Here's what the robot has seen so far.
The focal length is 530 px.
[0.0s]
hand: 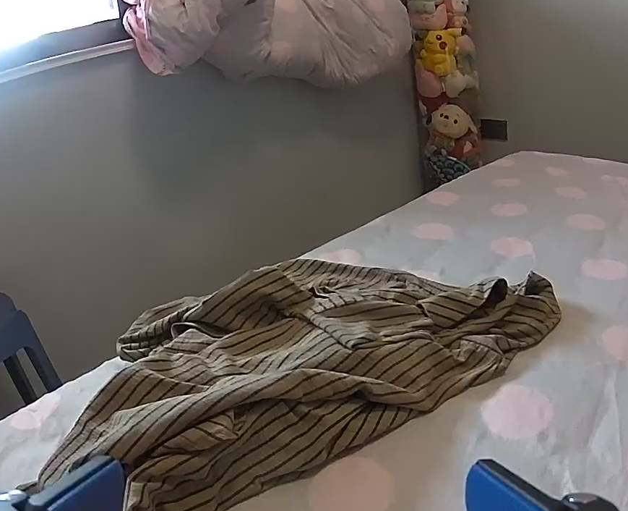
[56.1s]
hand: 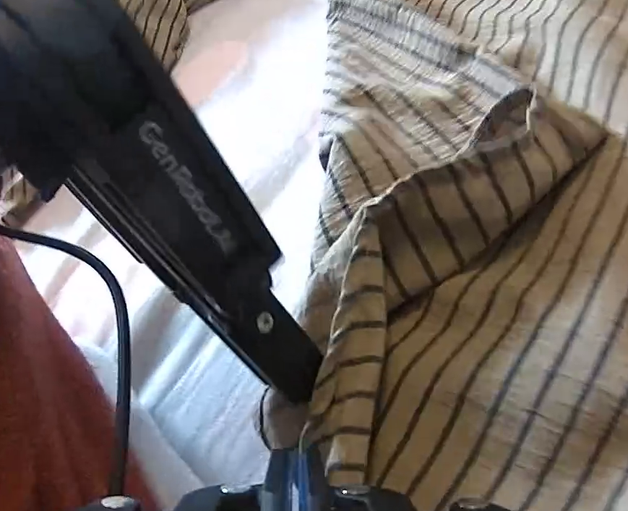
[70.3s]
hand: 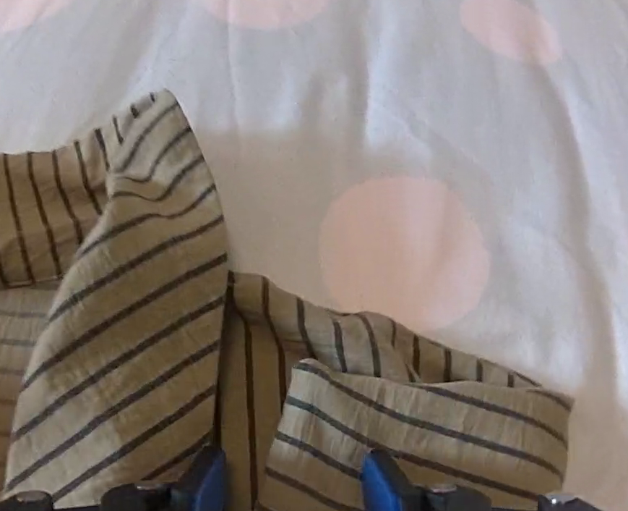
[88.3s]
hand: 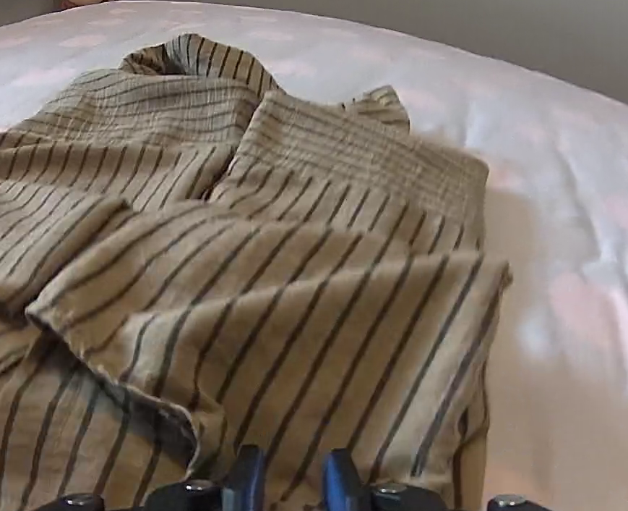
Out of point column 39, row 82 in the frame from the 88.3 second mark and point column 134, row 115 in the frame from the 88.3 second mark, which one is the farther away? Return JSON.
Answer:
{"estimate": "point column 39, row 82 in the frame from the 88.3 second mark"}
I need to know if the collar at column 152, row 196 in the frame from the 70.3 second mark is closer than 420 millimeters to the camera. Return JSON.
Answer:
{"estimate": true}
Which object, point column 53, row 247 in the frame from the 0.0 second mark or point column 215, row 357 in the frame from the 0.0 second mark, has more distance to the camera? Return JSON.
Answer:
{"estimate": "point column 53, row 247 in the frame from the 0.0 second mark"}
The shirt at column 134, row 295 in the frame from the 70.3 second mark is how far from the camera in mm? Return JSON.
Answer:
{"estimate_mm": 156}
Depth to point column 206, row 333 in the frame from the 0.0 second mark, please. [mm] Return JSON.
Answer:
{"estimate_mm": 627}
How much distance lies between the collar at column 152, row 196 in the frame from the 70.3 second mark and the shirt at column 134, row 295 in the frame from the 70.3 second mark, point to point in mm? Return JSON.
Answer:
{"estimate_mm": 35}
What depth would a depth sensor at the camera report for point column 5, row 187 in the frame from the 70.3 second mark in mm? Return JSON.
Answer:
{"estimate_mm": 184}
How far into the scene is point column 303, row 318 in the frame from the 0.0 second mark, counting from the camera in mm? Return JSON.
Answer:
{"estimate_mm": 627}
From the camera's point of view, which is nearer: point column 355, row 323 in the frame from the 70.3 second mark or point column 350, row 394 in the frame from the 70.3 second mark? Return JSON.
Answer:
{"estimate": "point column 350, row 394 in the frame from the 70.3 second mark"}
